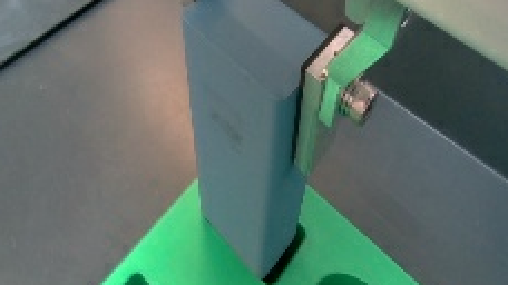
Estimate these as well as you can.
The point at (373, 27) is 16.6 centimeters above the tabletop.
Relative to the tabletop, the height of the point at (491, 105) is 3.8 centimeters.
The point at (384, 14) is 17.0 centimeters above the tabletop.
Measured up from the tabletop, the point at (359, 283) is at 4.6 centimeters.
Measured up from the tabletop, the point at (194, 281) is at 4.9 centimeters.
